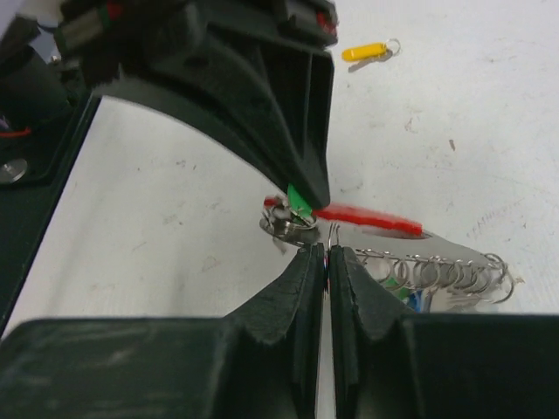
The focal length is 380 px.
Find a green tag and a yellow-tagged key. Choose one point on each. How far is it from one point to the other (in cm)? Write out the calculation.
Green tag: pixel (300, 207), depth ~ 19.3 cm
Yellow-tagged key: pixel (374, 50), depth ~ 40.0 cm
Difference across the image ~ 17.7 cm
Depth difference = 40.0 - 19.3 = 20.7 cm
Straight-line distance = sqrt(difference across the image**2 + depth difference**2) = sqrt(17.7**2 + 20.7**2) = 27.2 cm
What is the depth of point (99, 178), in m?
0.34
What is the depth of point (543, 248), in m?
0.25
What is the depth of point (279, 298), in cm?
8.9
